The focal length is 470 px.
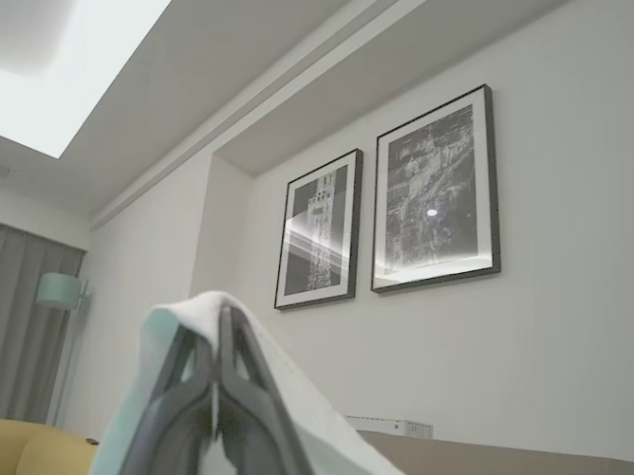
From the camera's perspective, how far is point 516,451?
93.8 centimetres

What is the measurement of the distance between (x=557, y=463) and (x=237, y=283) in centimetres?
158.2

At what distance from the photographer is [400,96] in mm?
1933

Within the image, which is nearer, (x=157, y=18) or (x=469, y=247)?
(x=469, y=247)

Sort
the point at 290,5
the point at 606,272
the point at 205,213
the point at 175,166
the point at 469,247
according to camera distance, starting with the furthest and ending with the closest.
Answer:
the point at 175,166 → the point at 205,213 → the point at 290,5 → the point at 469,247 → the point at 606,272

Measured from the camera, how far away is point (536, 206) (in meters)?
1.388

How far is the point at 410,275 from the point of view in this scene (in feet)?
5.083

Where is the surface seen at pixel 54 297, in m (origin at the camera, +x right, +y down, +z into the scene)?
(-1.745, 0.388, 2.819)

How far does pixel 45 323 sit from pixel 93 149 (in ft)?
4.874

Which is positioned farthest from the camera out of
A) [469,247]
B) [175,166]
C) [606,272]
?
[175,166]

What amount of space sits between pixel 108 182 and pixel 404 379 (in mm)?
2473

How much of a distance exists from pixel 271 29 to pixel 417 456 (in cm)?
165.1

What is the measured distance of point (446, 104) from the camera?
1708mm

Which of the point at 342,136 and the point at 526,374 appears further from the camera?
the point at 342,136

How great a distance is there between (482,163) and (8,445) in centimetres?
254.5

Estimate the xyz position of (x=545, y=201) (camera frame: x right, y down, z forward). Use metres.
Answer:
(0.586, -0.089, 1.381)

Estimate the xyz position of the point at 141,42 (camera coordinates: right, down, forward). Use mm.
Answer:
(-758, -861, 1992)

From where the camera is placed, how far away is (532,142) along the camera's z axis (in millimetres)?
1470

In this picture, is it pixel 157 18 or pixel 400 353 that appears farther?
pixel 157 18

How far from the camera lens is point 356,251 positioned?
177.2 cm

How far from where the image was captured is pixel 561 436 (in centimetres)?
113.5

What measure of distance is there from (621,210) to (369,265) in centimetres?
71.5

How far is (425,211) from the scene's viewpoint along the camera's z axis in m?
1.600
